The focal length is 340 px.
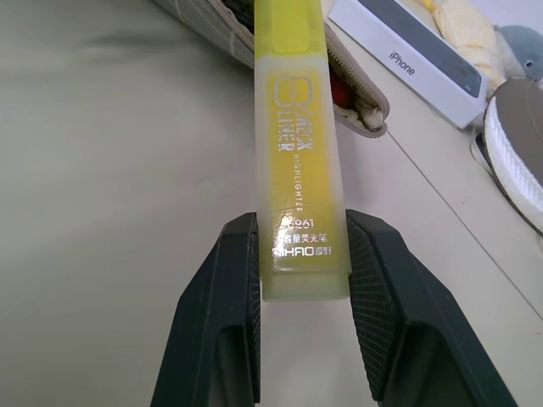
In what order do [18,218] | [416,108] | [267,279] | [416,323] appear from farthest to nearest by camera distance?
[416,108] > [18,218] > [267,279] > [416,323]

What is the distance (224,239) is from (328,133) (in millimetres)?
44

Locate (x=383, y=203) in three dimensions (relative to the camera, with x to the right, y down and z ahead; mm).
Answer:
(75, 0, 218)

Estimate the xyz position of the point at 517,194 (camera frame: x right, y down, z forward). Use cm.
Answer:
(22.2, -0.8, 29.6)

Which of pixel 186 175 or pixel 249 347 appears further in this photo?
pixel 186 175

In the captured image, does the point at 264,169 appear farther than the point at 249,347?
Yes

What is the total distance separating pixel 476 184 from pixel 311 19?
252 millimetres

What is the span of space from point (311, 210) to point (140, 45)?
6.35 inches

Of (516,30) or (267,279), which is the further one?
(516,30)

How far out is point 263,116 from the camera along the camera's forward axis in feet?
0.328

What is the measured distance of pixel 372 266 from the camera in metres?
0.071

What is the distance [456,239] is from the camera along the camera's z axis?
9.28 inches

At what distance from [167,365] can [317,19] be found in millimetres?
110

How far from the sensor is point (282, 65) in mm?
105

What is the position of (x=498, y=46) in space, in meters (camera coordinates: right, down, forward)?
(0.288, -0.198, 0.414)

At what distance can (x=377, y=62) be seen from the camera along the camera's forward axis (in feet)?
1.084

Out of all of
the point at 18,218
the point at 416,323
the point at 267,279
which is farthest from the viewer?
the point at 18,218

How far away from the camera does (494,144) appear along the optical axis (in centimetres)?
30.3

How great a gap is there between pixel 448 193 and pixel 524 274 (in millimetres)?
81

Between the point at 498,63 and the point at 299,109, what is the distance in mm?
443

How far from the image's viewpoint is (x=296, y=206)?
0.298 feet

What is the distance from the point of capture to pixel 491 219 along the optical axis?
10.74 inches

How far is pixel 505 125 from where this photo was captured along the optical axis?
0.302 m
